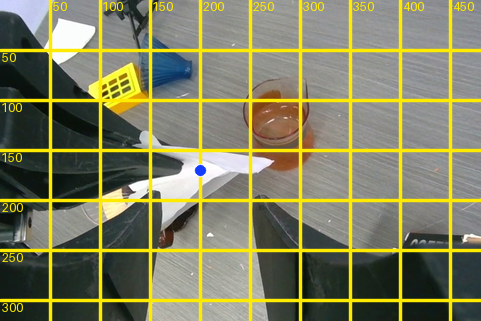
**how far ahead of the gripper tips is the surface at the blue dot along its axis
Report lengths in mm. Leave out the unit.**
34

